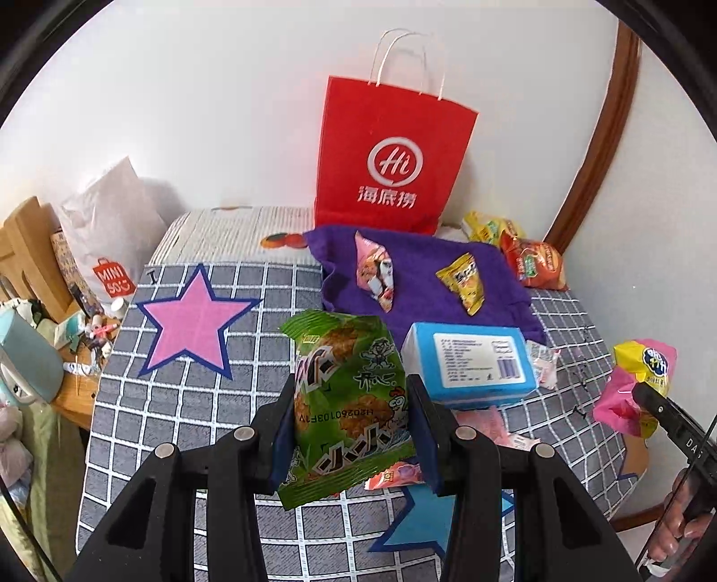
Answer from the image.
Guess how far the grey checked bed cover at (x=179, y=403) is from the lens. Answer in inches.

about 9.6 in

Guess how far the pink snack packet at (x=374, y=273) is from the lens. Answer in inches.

about 13.3 in

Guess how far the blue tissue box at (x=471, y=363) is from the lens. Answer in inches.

about 10.8 in

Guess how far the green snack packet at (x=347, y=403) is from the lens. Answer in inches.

about 3.5 in

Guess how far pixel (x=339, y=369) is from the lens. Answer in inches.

about 3.7 in

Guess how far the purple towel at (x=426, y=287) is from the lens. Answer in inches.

about 16.5 in

